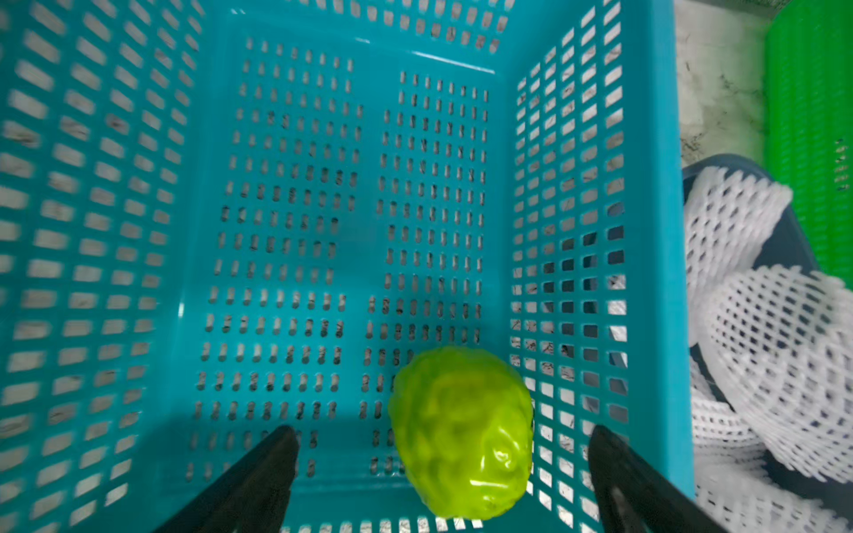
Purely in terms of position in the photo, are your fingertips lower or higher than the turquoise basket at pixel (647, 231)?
Lower
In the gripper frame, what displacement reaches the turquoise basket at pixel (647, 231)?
Right by 0.088m, then up by 0.046m, then forward by 0.056m
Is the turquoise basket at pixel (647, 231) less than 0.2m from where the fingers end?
Yes
